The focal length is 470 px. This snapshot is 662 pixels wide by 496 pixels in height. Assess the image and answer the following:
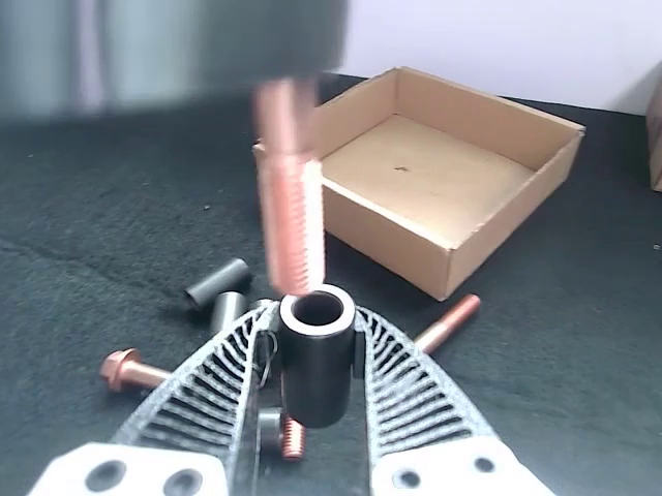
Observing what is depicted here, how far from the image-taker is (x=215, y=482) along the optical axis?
0.244 ft

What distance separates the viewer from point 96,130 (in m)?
0.417

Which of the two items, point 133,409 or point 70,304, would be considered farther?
point 70,304

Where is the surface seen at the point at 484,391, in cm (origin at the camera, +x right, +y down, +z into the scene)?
(6.7, 6.8, 22.1)

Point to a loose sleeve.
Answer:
(216,280)

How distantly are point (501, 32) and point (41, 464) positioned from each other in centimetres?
44.4

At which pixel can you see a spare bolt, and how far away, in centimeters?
(127,367), 22.3 centimeters

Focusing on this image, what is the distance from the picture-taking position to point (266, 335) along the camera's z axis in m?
0.124

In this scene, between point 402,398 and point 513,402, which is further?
point 513,402

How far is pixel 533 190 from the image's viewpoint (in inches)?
11.42

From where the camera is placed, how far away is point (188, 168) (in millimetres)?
366

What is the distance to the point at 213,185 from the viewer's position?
0.348 meters

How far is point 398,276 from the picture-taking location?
274 millimetres

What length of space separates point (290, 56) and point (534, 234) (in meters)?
0.270

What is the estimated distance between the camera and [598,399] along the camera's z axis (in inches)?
8.49

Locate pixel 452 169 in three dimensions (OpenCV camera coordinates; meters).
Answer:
(0.081, -0.058, 0.347)

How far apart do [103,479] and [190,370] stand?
31 millimetres

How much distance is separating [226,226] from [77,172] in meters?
0.150

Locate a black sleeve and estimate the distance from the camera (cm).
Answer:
(314,363), 12.5 cm

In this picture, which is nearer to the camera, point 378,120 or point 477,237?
point 477,237
